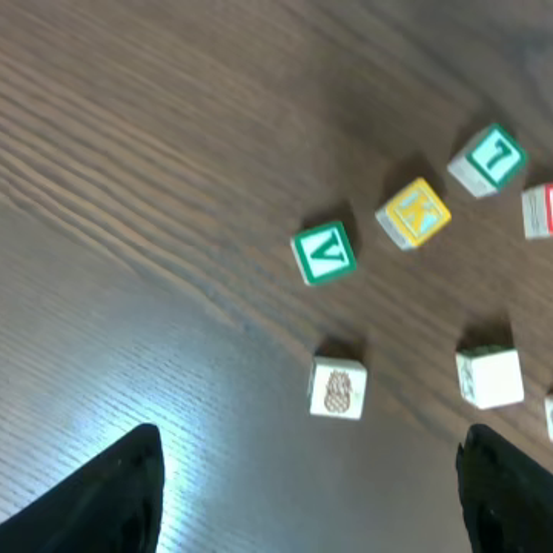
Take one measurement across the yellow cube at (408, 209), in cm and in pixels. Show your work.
Physical size: about 3.2 cm
Endpoints: (396, 194), (430, 236)
Apparent size = sqrt((430 - 396)^2 + (236 - 194)^2) = 54 px
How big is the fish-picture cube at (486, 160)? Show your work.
Physical size: about 3.3 cm
Endpoints: (468, 142), (507, 181)
Apparent size = sqrt((507 - 468)^2 + (181 - 142)^2) = 55 px
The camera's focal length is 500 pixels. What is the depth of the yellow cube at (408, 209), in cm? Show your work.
Distance = focal length * physical size / apparent size = 500 * 3.2 / 54 = 29.6 cm
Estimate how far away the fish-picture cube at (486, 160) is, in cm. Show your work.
Distance = focal length * physical size / apparent size = 500 * 3.3 / 55 = 30.0 cm
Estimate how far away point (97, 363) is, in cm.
31.0
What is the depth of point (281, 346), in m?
0.319
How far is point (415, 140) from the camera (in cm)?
32.6
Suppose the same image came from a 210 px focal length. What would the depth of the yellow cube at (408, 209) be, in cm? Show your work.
Distance = focal length * physical size / apparent size = 210 * 3.2 / 54 = 12.4 cm
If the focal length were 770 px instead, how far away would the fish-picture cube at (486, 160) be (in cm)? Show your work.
Distance = focal length * physical size / apparent size = 770 * 3.3 / 55 = 46.2 cm
